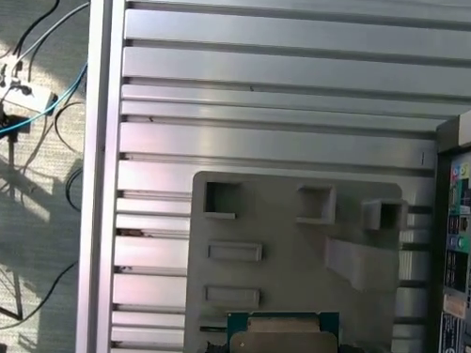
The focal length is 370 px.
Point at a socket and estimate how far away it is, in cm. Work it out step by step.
Position in the image: (34, 97)
Opposite edges: (11, 104), (19, 79)
Apparent size = √((19 − 11)² + (104 − 79)²) = 26 px
Actual size ≈ 8.2 cm
Distance from the camera = focal length × actual size ÷ apparent size = 370 × 8.2 ÷ 26 = 116.7 cm
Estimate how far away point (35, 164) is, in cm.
121.5
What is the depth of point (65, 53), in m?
1.21
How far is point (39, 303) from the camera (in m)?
1.22
